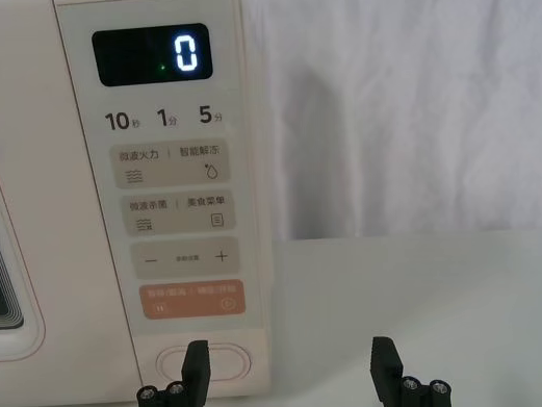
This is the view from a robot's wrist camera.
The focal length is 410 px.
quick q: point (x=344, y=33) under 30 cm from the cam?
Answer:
no
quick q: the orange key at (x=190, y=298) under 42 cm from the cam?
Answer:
yes
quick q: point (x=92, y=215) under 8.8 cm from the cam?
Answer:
no
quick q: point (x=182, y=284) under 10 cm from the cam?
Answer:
no
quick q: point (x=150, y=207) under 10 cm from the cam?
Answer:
no
